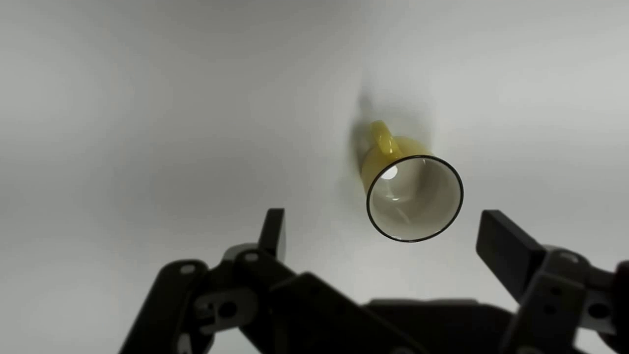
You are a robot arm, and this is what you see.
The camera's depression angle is 67°.
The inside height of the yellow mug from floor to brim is 8.9 centimetres.
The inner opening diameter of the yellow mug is 8.9 centimetres.
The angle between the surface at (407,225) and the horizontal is 90°.
